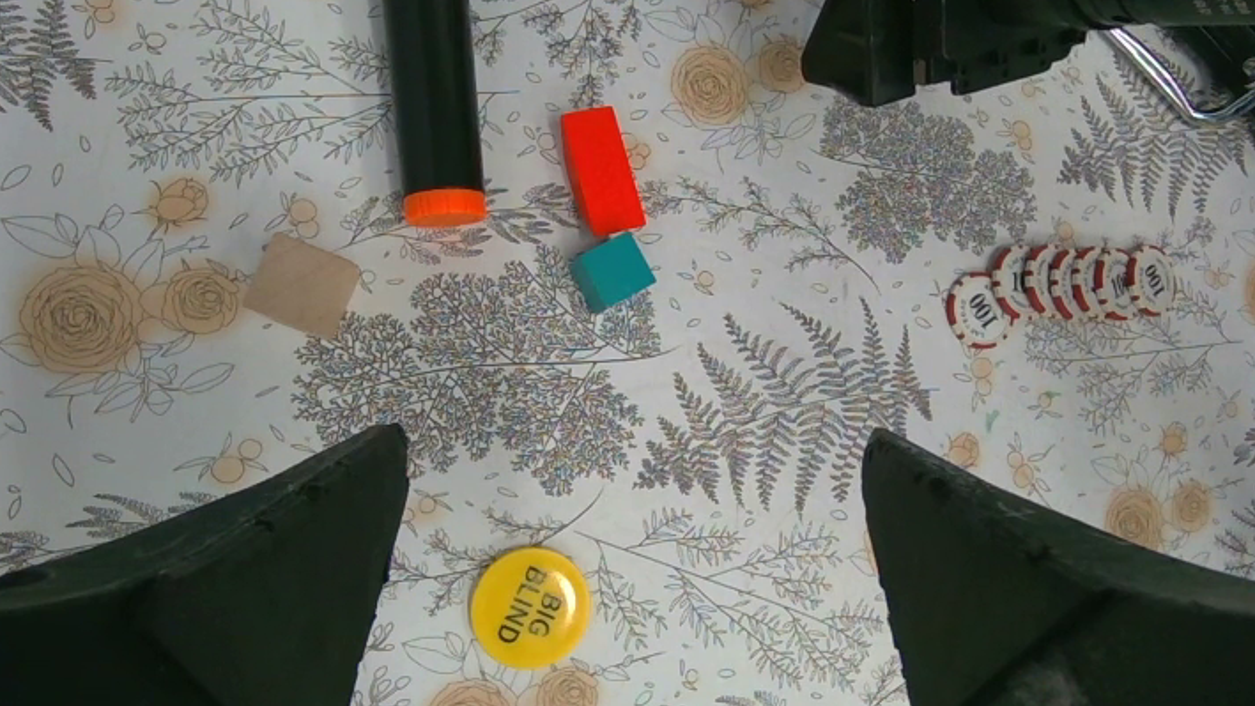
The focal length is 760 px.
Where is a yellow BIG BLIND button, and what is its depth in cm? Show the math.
Pixel: (528, 611)
Endpoints: (530, 547), (530, 669)
Apparent size = 669 - 547 = 122 px
True size: about 5.1 cm
Distance = focal length * true size / apparent size = 760 * 5.1 / 122 = 31.8 cm
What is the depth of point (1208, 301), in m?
0.437
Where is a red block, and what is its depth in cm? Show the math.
Pixel: (600, 179)
Endpoints: (582, 112), (617, 233)
Apparent size = sqrt((617 - 582)^2 + (233 - 112)^2) = 126 px
True size: about 5.4 cm
Distance = focal length * true size / apparent size = 760 * 5.4 / 126 = 32.6 cm
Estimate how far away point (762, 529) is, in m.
0.353
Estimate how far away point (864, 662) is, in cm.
36.2
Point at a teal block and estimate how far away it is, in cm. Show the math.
Pixel: (611, 271)
Endpoints: (580, 288), (641, 257)
Apparent size = sqrt((641 - 580)^2 + (288 - 257)^2) = 68 px
True size: about 2.9 cm
Distance = focal length * true size / apparent size = 760 * 2.9 / 68 = 32.4 cm
